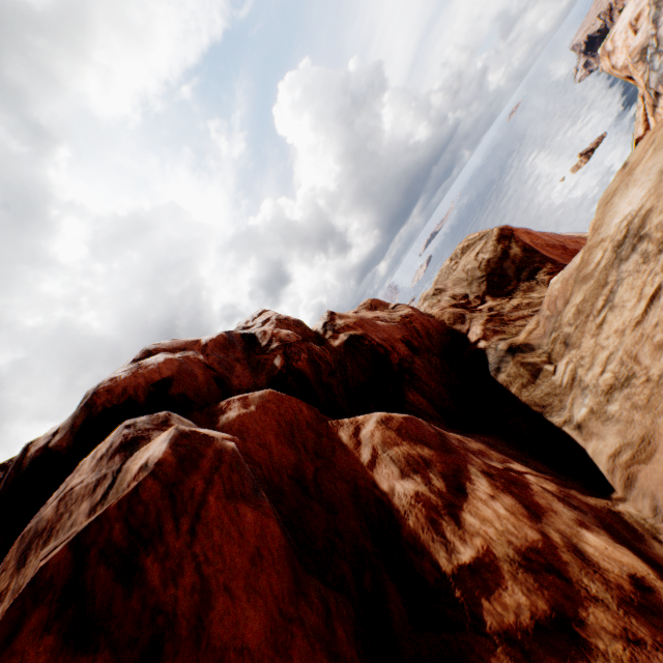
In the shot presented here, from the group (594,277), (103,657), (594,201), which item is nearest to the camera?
(103,657)

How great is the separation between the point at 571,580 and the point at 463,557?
128cm

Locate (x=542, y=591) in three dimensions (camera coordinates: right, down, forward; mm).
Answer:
(2628, 3235, 4133)

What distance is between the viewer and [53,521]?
13.2 feet

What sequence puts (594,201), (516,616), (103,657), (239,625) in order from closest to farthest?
(103,657), (239,625), (516,616), (594,201)

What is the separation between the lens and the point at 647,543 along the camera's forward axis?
540 centimetres

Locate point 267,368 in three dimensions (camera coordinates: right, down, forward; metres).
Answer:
(-2.05, 1.18, 10.66)

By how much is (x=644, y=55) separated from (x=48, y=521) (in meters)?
40.9

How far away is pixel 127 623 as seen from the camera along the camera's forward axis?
9.71 ft

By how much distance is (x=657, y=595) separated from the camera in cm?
402

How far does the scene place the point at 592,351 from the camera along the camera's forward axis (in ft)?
27.1

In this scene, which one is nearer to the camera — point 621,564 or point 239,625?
point 239,625

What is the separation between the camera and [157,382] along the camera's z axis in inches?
299

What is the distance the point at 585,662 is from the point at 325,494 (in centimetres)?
402

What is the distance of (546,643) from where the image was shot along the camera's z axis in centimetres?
364

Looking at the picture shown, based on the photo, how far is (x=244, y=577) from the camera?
357 cm

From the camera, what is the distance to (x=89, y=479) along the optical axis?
4484 mm

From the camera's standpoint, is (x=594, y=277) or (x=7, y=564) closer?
(x=7, y=564)

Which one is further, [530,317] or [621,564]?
[530,317]

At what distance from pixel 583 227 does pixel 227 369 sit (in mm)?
84383

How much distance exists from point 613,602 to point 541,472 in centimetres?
382

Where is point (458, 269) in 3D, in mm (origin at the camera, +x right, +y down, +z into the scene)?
(8290, -4027, 21656)

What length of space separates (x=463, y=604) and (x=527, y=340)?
9.80 meters
